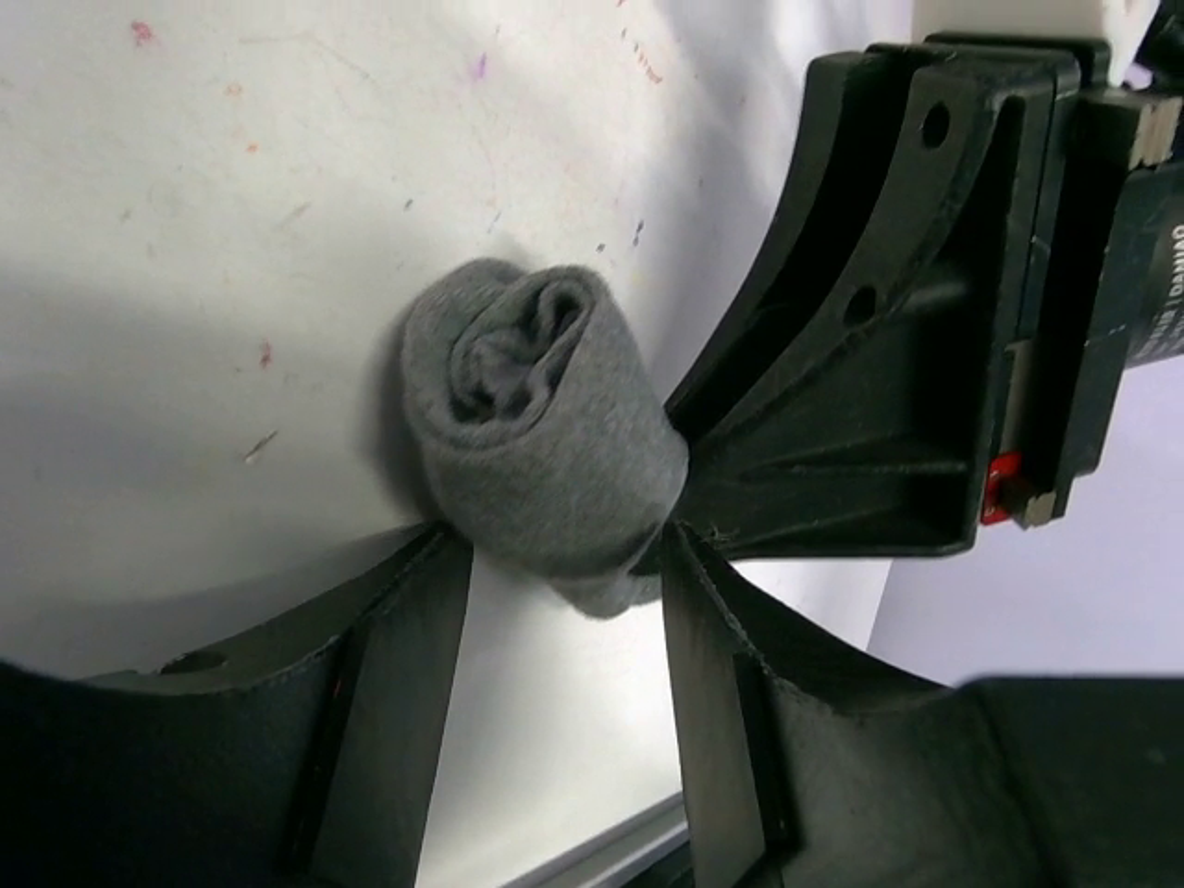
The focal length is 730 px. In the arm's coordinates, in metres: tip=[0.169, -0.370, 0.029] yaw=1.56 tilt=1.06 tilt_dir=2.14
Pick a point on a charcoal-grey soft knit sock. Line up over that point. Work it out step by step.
Charcoal-grey soft knit sock: at (552, 452)
Going straight down, the gripper lands at: (560, 534)
Gap right in the picture ~ -0.012 m
Gap up in the picture ~ 0.024 m
Picture right, in the arm's axes = (cos(yaw), sin(yaw)) = (cos(1.56), sin(1.56)) = (0.011, 1.000)
Picture up, in the arm's axes = (-sin(yaw), cos(yaw)) = (-1.000, 0.011)
Move = gap right * picture right + gap up * picture up = -0.012 * (0.011, 1.000) + 0.024 * (-1.000, 0.011) = (-0.024, -0.012) m
Target = tip + move = (0.169, -0.370) + (-0.024, -0.012) = (0.145, -0.382) m
Length of the move = sqrt((-0.024)**2 + (-0.012)**2) = 0.027 m
Lined up to begin with (within 0.02 m)? 0.027 >= 0.02, so no
